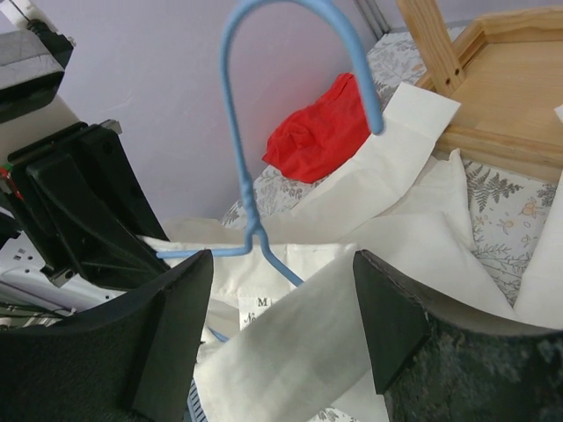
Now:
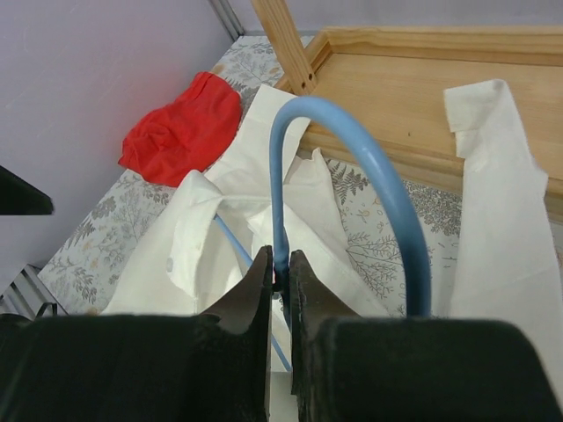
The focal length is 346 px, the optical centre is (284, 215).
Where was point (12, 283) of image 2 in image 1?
hidden
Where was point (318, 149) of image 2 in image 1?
[456, 151]
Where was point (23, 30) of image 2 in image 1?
[200, 49]
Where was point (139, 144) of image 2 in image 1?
[281, 143]
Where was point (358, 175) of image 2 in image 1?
[504, 180]
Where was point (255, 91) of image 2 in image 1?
[394, 90]
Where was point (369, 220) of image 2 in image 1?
[512, 231]
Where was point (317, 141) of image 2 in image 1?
[456, 141]
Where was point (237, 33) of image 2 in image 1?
[382, 31]
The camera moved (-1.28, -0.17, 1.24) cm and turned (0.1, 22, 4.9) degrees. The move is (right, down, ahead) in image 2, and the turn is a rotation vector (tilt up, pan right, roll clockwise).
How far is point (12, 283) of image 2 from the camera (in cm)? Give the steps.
In image 1: hidden, so can't triangulate
Depth by eye ≈ 68.9 cm
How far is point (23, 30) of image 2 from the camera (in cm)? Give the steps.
In image 1: (200, 49)
Lens distortion: small
Without the rotation = (200, 49) rotated by (-0.1, -22, -4.9) degrees = (18, 31)
Disparity in x = 18 − 23 = -5 px, too small to triangulate
Depth by eye ≈ 58.3 cm
